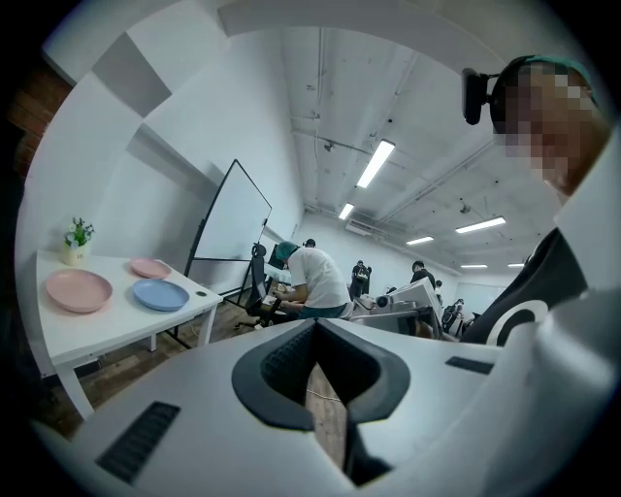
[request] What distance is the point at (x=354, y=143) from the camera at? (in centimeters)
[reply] About 212.7 centimeters.
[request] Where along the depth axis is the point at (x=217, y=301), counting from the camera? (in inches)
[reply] About 27.8 inches.
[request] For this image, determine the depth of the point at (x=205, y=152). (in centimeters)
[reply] About 86.2 centimeters.
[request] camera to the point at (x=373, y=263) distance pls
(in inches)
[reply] About 197.4 inches.
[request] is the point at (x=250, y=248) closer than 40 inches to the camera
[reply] Nope.
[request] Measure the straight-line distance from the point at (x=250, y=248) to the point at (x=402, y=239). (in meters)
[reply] About 5.211 meters.
